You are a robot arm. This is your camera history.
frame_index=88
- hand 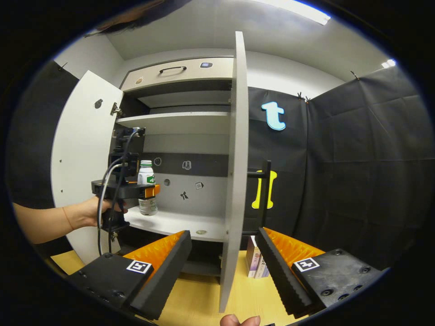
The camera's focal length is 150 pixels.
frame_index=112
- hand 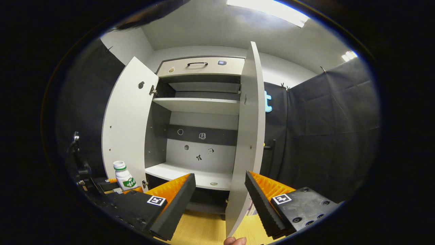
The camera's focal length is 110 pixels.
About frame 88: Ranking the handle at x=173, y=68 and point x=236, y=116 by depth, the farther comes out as the handle at x=173, y=68.
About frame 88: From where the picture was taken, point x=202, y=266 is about 17.6 inches away.
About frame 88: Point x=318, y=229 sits 29.4 inches from the camera.
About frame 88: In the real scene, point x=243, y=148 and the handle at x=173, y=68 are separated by 22.2 inches, point to point.
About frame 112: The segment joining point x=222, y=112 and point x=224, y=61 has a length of 14.6 inches.
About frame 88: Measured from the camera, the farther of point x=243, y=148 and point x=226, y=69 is point x=226, y=69.
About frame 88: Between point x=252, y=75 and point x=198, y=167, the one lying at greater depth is point x=252, y=75.
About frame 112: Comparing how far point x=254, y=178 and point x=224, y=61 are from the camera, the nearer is point x=254, y=178.
